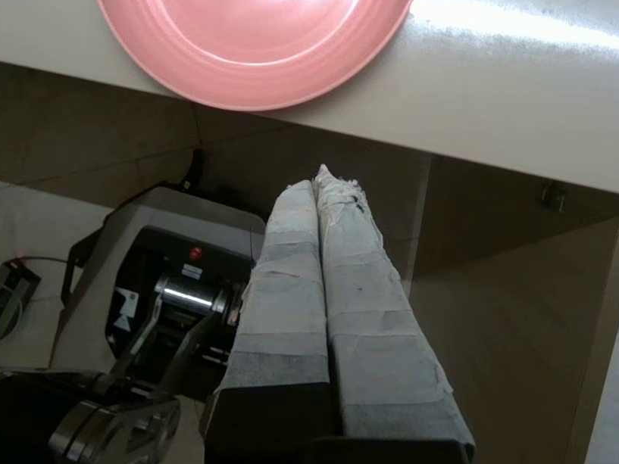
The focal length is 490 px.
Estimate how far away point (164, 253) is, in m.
1.064
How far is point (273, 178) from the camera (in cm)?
121.3
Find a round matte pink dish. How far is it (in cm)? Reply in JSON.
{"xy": [252, 23], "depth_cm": 29.6}
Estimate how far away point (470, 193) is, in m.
0.721
